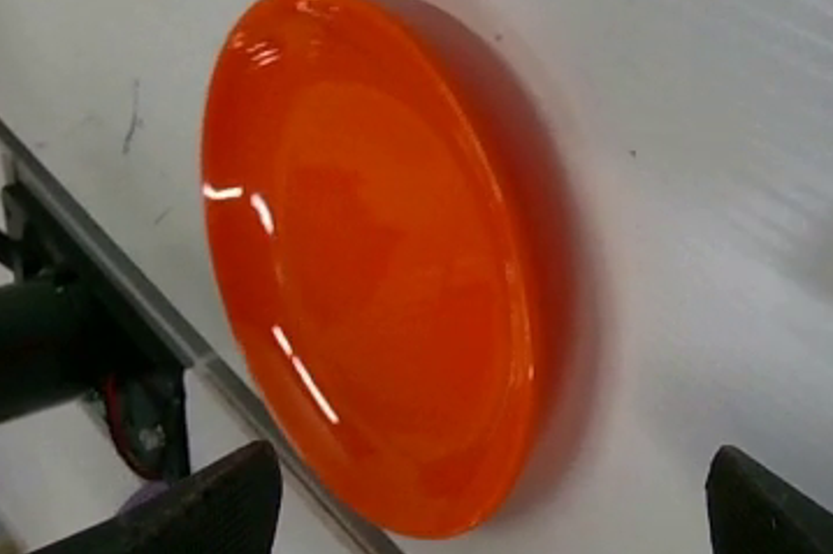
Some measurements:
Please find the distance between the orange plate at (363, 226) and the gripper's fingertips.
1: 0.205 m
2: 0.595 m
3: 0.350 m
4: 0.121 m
4
